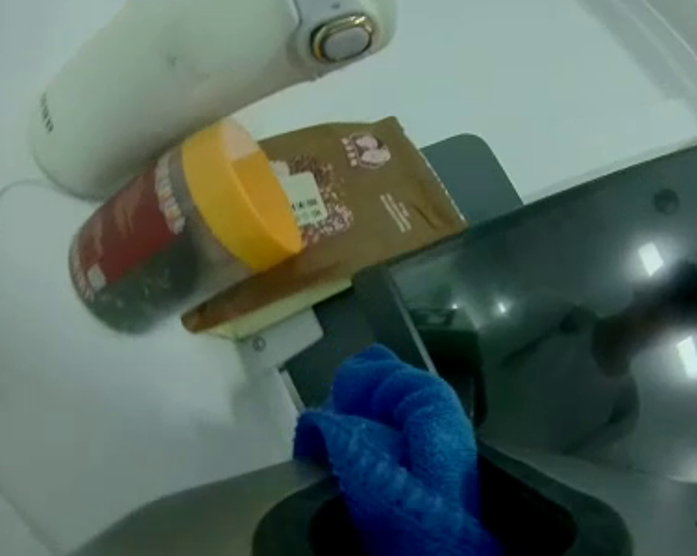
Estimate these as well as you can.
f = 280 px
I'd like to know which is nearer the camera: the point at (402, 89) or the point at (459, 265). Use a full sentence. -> Of the point at (402, 89) and the point at (459, 265), the shallower in depth is the point at (459, 265).
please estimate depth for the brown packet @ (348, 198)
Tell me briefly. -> The depth of the brown packet @ (348, 198) is 19.5 centimetres.
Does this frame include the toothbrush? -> no
